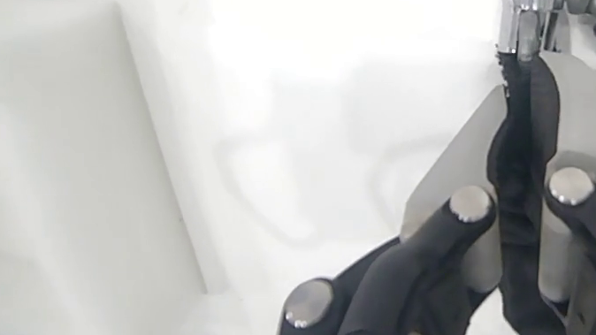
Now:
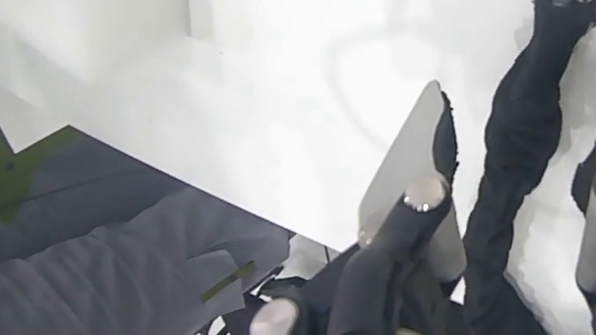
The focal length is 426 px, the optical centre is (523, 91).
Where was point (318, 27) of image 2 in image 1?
[330, 255]
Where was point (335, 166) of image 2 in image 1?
out of view
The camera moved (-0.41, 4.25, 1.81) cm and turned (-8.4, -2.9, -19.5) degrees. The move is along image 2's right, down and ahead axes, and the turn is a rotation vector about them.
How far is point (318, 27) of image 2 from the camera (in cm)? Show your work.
Same point in image 1: (330, 255)
Lens distortion: small
With the camera's turn undone = (330, 255) rotated by (8.4, 2.9, 19.5) degrees = (330, 120)
Parallax in y = 120 - 27 = 93 px
Pixels from centre = 120 - 91 = 29 px
Depth = (focal length * move down - pixels from centre * move ahead) / parallax = (426 * 4.25 - 29 * 1.81) / 93 = (1810.5 - 52.49) / 93 = 1758.01 / 93 = 18.9 cm
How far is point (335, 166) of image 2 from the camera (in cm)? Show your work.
Same point in image 1: out of view, so can't triangulate
Estimated depth: about 22.9 cm
